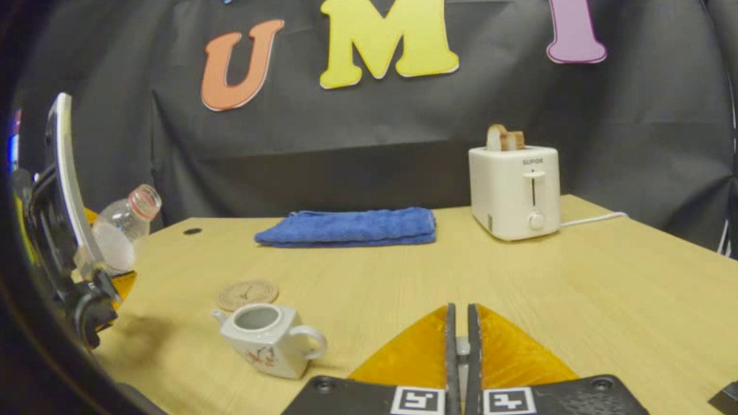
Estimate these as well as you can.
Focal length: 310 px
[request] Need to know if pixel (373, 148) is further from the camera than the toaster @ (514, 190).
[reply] yes
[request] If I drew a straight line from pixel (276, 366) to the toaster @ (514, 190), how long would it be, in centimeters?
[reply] approx. 44.5 centimeters
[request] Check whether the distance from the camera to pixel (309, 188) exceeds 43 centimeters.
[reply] yes
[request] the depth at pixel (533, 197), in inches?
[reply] approx. 18.5 inches
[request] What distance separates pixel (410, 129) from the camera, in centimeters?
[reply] approx. 75.7 centimeters
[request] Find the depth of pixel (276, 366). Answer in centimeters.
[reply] approx. 21.6 centimeters
